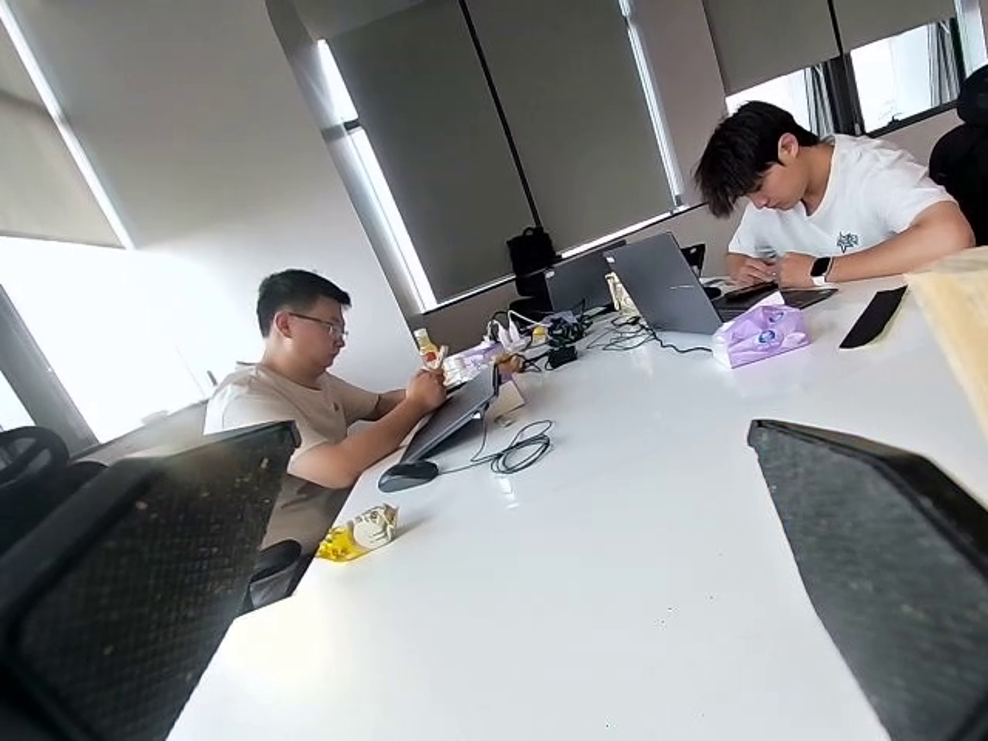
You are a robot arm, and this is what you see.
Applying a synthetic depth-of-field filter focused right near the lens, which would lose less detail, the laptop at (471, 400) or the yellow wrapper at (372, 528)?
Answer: the yellow wrapper
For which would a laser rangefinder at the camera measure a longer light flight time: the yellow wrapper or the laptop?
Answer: the laptop
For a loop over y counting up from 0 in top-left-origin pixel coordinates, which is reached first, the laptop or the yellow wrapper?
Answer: the laptop
